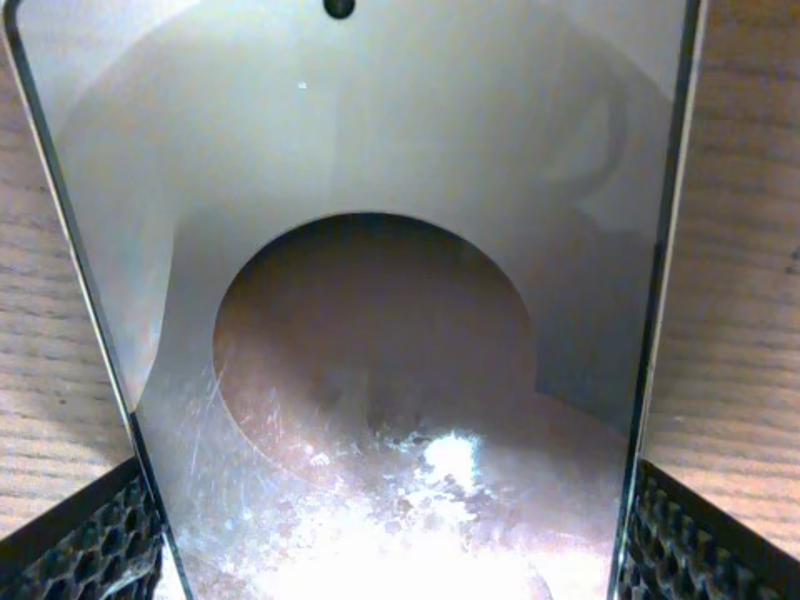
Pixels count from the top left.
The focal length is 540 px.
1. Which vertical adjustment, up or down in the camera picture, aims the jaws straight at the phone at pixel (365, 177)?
Up.
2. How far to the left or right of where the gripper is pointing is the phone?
Left: 0.1 inches.
